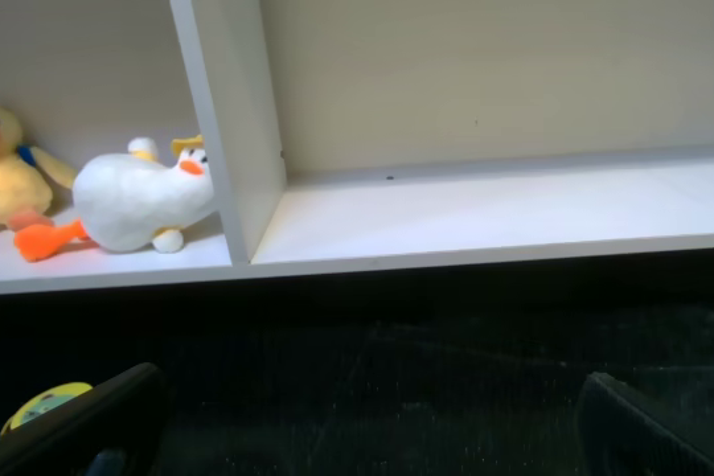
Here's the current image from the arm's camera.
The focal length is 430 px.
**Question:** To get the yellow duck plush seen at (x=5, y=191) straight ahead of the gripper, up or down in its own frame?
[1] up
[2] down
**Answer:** 2

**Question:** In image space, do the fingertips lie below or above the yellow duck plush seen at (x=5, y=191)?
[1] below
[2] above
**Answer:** 1

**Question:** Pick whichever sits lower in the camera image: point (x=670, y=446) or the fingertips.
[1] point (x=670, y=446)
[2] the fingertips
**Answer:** 1

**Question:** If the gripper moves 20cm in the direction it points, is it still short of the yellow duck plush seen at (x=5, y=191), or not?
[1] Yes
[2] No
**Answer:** 1

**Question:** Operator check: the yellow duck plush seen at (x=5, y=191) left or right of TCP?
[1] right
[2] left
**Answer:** 2

